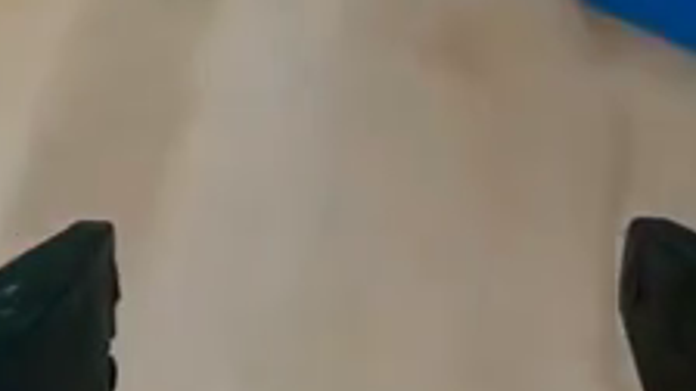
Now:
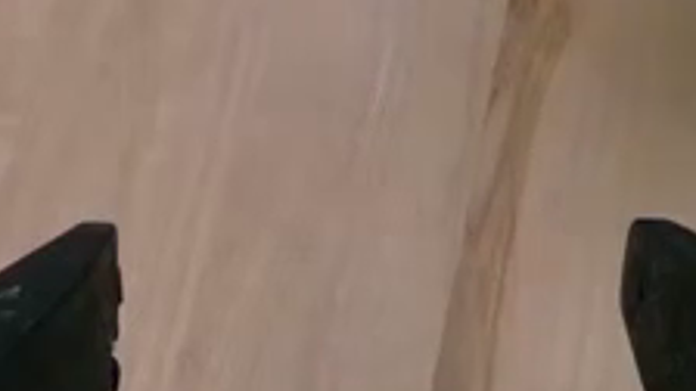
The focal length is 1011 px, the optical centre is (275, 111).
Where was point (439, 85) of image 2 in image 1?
[568, 372]
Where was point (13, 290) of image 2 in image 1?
on the gripper
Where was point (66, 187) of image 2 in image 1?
out of view
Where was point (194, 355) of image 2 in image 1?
out of view
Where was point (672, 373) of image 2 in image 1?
on the gripper
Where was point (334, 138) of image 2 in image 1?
out of view
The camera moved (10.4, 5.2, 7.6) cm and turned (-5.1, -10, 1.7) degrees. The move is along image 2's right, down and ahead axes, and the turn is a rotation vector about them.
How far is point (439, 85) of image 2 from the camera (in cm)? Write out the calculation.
In image 1: (568, 372)
Lens distortion: small
Without the rotation = (568, 372) rotated by (5.1, 10, -1.7) degrees = (771, 281)
Parallax in x = 771 - 439 = 332 px
Pixels from centre = 771 - 275 = 496 px
Depth = (focal length * move right - pixels from centre * move ahead) / parallax = (1011 * 10.4 - 496 * 7.6) / 332 = (10514.4 - 3769.6) / 332 = 6744.8 / 332 = 20.3 cm
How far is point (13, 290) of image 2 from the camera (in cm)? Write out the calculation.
In image 1: it moves with the camera, so can't triangulate
Estimated depth: about 8.8 cm
